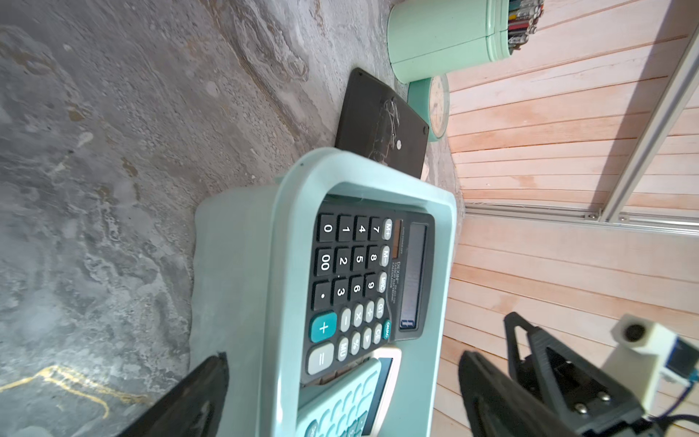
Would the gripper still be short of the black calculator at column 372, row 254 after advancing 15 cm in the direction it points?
Nope
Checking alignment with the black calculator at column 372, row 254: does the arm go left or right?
Right, that's it.
